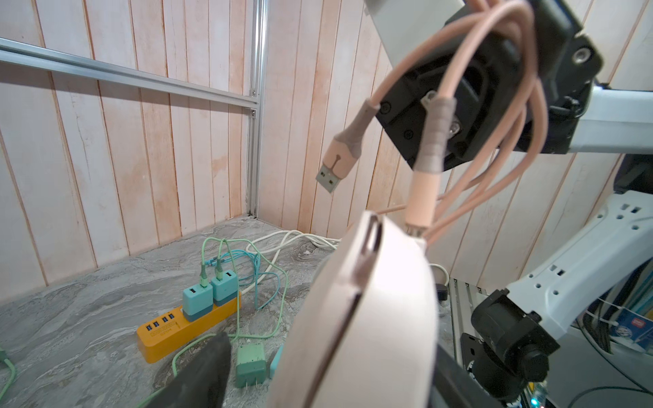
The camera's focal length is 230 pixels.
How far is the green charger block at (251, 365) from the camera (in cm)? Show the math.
True size ≈ 4.0 cm
Opposite edges: (236, 365), (266, 365)
Size in pixels = 266 - 236 = 30 px
Distance = focal length * true size / size in pixels = 230 * 4.0 / 30 = 30.7 cm
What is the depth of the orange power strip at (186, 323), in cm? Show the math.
True size ≈ 5.6 cm
Opposite edges: (177, 307), (195, 337)
Size in pixels = sqrt((195 - 177)^2 + (337 - 307)^2) = 35 px
Distance = focal length * true size / size in pixels = 230 * 5.6 / 35 = 36.8 cm
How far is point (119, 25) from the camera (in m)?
0.444
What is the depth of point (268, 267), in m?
0.553
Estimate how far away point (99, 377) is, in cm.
30.2
